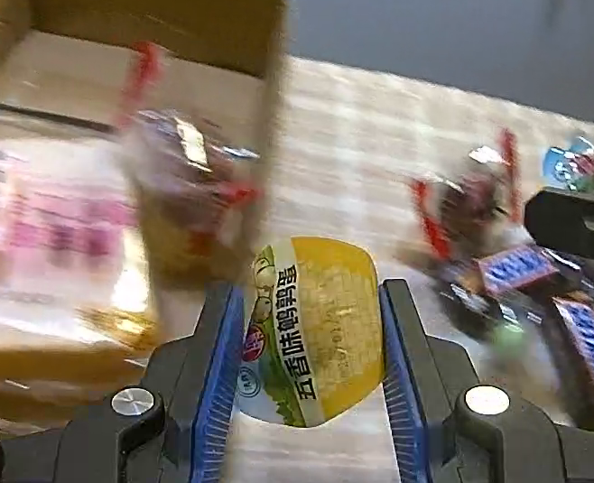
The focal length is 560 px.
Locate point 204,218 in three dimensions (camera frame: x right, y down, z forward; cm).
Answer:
(-3.3, -0.8, 20.0)

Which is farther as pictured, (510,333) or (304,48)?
(304,48)

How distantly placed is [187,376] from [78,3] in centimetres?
28.7

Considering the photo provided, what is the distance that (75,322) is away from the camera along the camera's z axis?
15.5 centimetres

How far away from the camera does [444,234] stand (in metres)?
0.262

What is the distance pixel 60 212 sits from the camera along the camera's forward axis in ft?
0.596

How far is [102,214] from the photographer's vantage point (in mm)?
191

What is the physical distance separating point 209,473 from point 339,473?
127 mm

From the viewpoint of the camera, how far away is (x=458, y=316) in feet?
0.819

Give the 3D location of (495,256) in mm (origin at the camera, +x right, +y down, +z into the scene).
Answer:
(95, 9, 257)

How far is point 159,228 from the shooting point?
0.204 m

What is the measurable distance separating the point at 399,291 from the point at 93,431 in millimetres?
68

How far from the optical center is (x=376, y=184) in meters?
0.297

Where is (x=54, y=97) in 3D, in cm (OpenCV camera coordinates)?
(-13.0, -7.3, 27.0)

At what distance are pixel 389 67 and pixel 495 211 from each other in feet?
1.932

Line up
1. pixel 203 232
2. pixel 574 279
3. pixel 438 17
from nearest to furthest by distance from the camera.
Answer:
pixel 203 232, pixel 574 279, pixel 438 17

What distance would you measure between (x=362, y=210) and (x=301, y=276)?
17.2 centimetres

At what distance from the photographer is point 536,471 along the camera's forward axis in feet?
0.215

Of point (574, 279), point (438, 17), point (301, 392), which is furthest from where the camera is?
point (438, 17)

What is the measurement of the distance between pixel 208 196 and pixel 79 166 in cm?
5.3

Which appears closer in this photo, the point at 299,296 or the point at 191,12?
the point at 299,296

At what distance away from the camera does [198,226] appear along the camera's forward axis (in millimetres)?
201
